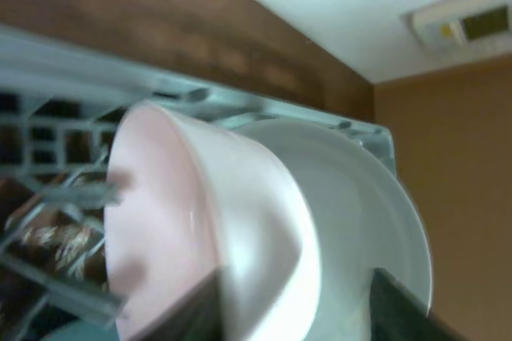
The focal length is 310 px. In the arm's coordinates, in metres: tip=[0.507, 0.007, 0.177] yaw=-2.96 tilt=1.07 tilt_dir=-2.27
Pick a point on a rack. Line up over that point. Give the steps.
Rack: at (89, 57)
Going straight down, the gripper lands at: (73, 249)
Error right in the image ≈ -0.035 m (measured parallel to the ground, though from here the point appears right of the landing spot)
Error up in the image ≈ 0.085 m
Image right, in the arm's axes = (cos(yaw), sin(yaw)) = (cos(-2.96), sin(-2.96)) = (-0.984, -0.181)
Image up, in the arm's axes = (-sin(yaw), cos(yaw)) = (0.181, -0.984)
Move = error right · image right + error up · image up = -0.035 · (-0.984, -0.181) + 0.085 · (0.181, -0.984) = (0.050, -0.077) m
New position = tip + move = (0.507, 0.007) + (0.050, -0.077) = (0.557, -0.070) m
Length of the move = √(0.050² + (-0.077)²) = 0.092 m
Lined up to begin with (within 0.02 m)? 0.092 ≥ 0.02, so no
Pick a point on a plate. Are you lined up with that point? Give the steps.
Plate: at (363, 227)
Going straight down, the gripper lands at: (73, 249)
Error right in the image ≈ 0.097 m
Error up in the image ≈ 0.015 m
Image right, in the arm's axes = (cos(yaw), sin(yaw)) = (cos(-2.96), sin(-2.96)) = (-0.984, -0.181)
Image up, in the arm's axes = (-sin(yaw), cos(yaw)) = (0.181, -0.984)
Move = error right · image right + error up · image up = 0.097 · (-0.984, -0.181) + 0.015 · (0.181, -0.984) = (-0.093, -0.032) m
New position = tip + move = (0.507, 0.007) + (-0.093, -0.032) = (0.414, -0.025) m
Length of the move = √((-0.093)² + (-0.032)²) = 0.098 m
Lined up (within 0.02 m)? 0.098 ≥ 0.02, so no
